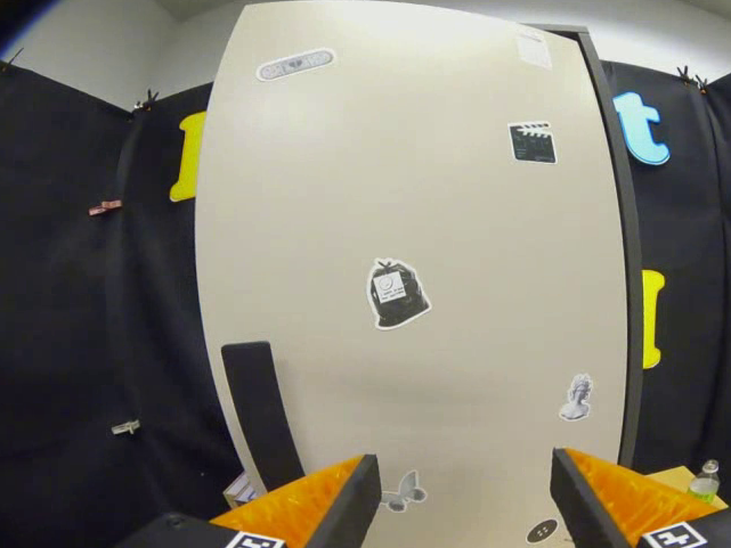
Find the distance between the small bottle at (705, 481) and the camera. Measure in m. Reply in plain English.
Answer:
The z-distance from the camera to the small bottle at (705, 481) is 0.324 m.
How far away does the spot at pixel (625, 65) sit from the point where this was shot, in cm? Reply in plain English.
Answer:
From the lens, the spot at pixel (625, 65) is about 75.6 cm away.
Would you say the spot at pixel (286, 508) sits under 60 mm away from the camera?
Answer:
No
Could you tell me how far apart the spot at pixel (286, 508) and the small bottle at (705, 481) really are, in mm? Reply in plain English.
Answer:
Taking depth into account, the spot at pixel (286, 508) and the small bottle at (705, 481) are 684 mm apart.
